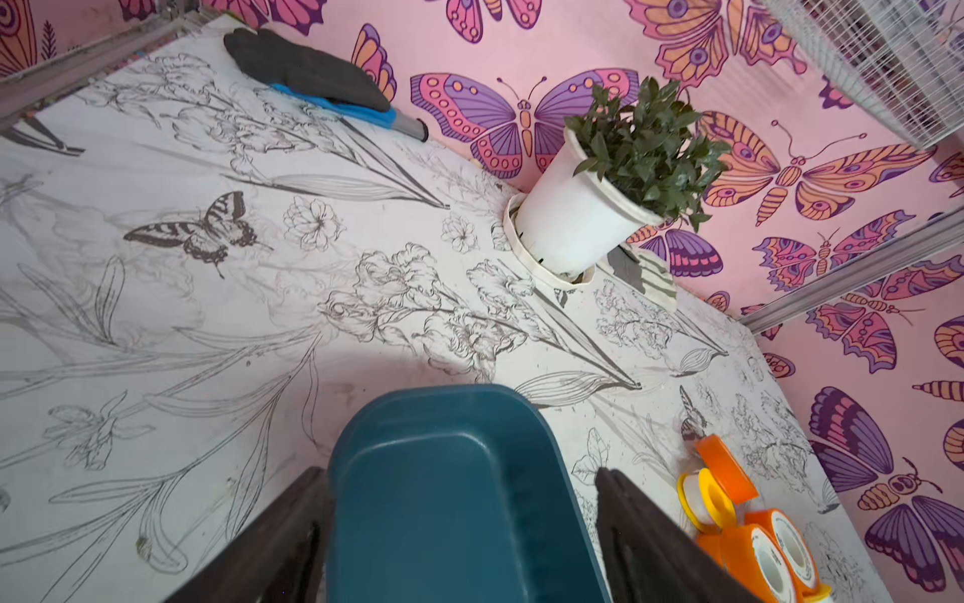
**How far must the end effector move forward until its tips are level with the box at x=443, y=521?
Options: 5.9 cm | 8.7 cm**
8.7 cm

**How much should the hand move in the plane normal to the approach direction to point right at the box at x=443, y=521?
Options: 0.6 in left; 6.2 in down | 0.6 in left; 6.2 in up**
0.6 in left; 6.2 in down

